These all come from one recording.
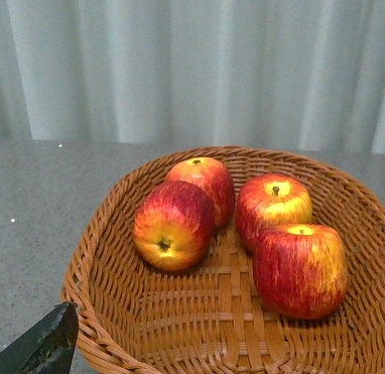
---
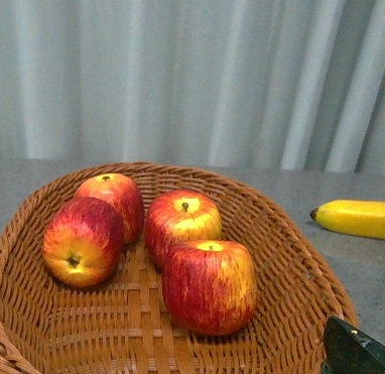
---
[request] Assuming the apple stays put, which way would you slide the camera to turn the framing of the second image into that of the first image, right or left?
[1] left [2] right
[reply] 1
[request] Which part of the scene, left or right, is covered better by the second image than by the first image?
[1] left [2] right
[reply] 2
